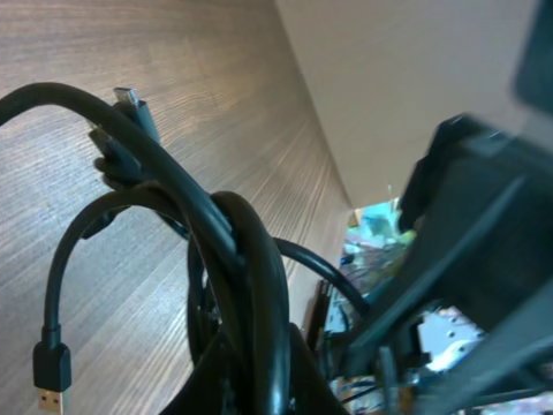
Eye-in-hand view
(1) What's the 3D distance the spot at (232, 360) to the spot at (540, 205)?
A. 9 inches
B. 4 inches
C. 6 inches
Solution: B.
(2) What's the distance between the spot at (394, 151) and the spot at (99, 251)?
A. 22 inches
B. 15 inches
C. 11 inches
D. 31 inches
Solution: D.
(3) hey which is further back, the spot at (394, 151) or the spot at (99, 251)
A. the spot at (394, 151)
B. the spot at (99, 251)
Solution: A.
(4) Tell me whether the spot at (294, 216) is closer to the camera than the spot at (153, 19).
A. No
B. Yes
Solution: A.
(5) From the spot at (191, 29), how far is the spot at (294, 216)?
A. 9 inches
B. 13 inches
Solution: B.
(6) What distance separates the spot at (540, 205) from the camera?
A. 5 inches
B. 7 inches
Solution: A.
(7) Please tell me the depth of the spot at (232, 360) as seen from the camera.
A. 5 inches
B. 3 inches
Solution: B.
